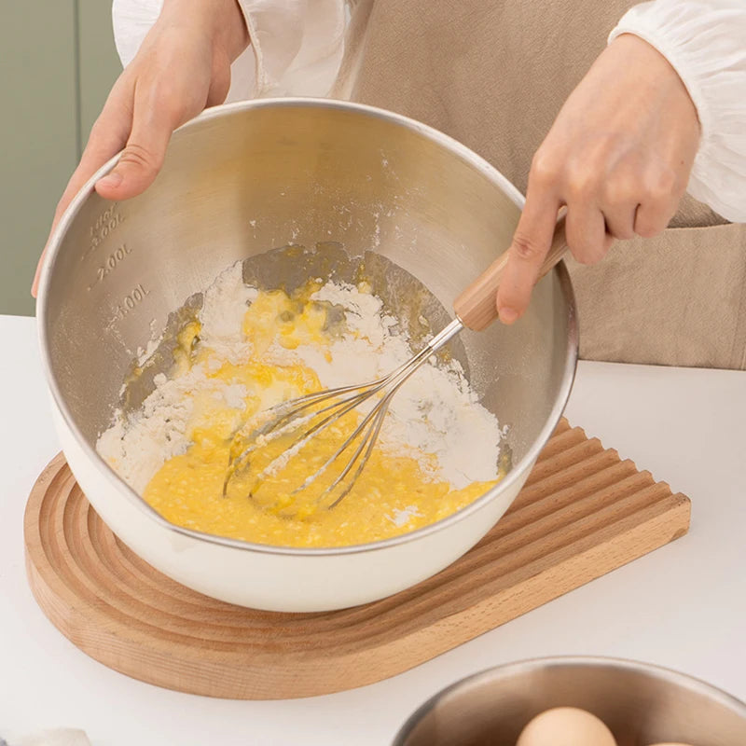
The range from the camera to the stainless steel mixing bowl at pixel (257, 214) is 30 inches.
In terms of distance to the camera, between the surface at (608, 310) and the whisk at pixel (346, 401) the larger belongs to the surface at (608, 310).
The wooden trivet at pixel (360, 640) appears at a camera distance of 26 inches.
